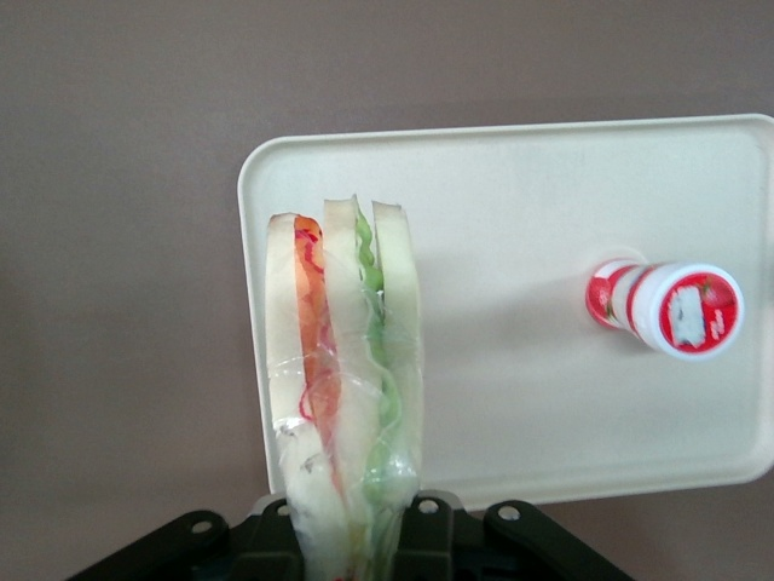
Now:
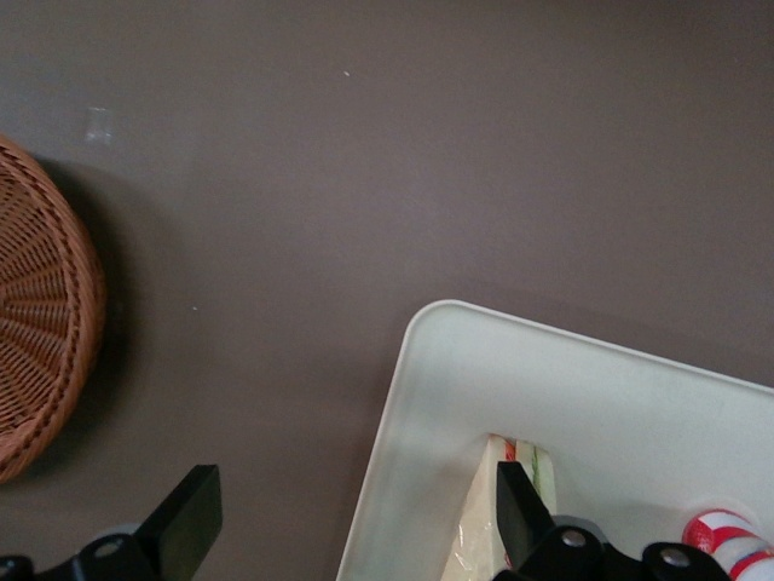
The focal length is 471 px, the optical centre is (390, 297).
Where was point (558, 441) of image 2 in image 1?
[441, 254]
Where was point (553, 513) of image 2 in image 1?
[457, 324]
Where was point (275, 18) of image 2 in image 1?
out of view
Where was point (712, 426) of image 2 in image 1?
[581, 182]
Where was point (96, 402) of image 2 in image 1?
out of view
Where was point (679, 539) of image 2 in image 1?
[583, 301]
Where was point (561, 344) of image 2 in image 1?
[410, 150]
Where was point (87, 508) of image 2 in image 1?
out of view
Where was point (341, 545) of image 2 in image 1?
[263, 451]
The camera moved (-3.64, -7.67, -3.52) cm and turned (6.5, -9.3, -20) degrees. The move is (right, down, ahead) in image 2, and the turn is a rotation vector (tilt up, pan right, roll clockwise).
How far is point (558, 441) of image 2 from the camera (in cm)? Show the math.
In image 1: (441, 254)
Lens distortion: small
Corrected for the turn = (441, 254) rotated by (-6.5, 9.3, 20) degrees = (522, 340)
Disparity in y = 340 - 441 = -101 px
Pixels from centre = 340 - 297 = 43 px
Depth = (focal length * move down - pixels from centre * move ahead) / disparity = (471 * (-7.67) - 43 * (-3.52)) / (-101) = (-3612.57 - (-151.36)) / (-101) = -3461.21 / (-101) = 34.3 cm
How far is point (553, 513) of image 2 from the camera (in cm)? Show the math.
In image 1: (457, 324)
Lens distortion: small
Corrected for the turn = (457, 324) rotated by (-6.5, 9.3, 20) degrees = (514, 415)
Disparity in y = 415 - 513 = -98 px
Pixels from centre = 415 - 297 = 118 px
Depth = (focal length * move down - pixels from centre * move ahead) / disparity = (471 * (-7.67) - 118 * (-3.52)) / (-98) = (-3612.57 - (-415.36)) / (-98) = -3197.21 / (-98) = 32.6 cm
